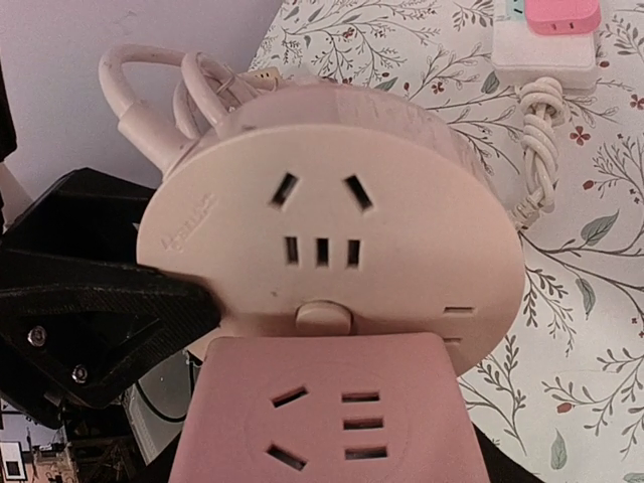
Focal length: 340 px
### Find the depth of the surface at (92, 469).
86.7 inches

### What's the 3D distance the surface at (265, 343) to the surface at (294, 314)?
0.4 inches

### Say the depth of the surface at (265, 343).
3.0 inches

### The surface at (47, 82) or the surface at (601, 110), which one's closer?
The surface at (601, 110)

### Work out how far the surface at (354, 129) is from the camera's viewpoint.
2.2 inches

